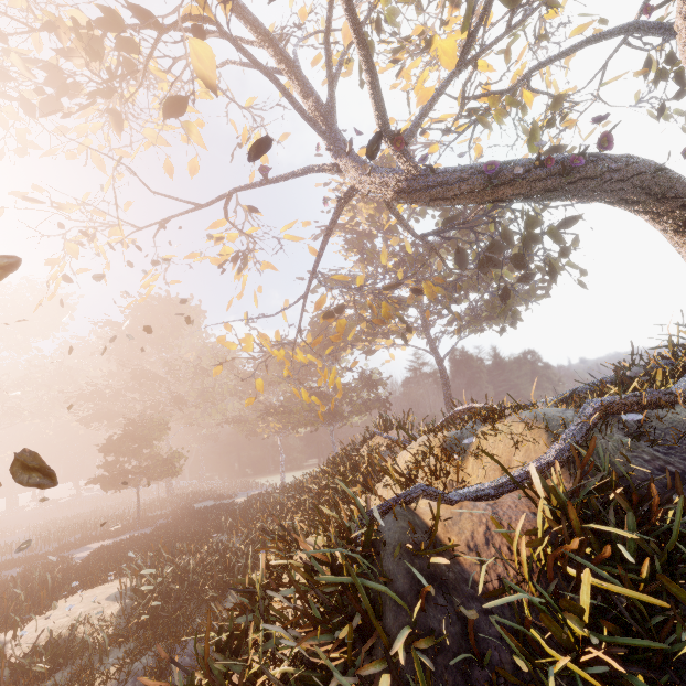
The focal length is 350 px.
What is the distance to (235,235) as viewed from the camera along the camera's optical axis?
16.1 meters

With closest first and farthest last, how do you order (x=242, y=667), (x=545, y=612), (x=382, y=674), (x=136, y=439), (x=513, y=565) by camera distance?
(x=545, y=612) → (x=382, y=674) → (x=513, y=565) → (x=242, y=667) → (x=136, y=439)

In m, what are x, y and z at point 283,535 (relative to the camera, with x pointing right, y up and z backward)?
(-1.53, -4.97, -9.12)

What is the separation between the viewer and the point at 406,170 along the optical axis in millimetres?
8672

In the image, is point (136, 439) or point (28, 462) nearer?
point (28, 462)

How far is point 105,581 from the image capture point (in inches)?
600

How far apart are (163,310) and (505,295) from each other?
141 ft

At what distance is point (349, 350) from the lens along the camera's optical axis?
114 ft

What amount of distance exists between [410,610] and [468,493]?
1.79 meters

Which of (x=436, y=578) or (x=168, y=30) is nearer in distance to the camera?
(x=436, y=578)

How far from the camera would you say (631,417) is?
5379 millimetres

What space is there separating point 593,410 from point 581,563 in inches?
136

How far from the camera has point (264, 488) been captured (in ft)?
193

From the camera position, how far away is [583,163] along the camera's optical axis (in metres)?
7.21

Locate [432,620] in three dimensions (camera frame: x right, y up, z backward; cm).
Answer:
(90, -278, -354)

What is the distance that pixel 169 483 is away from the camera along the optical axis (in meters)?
44.7

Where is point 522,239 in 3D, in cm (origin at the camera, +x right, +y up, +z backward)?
(637, 368, -1259)

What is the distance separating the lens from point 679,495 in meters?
3.66

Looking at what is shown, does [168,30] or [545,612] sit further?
[168,30]

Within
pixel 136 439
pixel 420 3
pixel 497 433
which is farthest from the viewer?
pixel 136 439

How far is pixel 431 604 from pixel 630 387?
744 cm

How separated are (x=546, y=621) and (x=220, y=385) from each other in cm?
4965

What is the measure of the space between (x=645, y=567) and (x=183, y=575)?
14698 mm
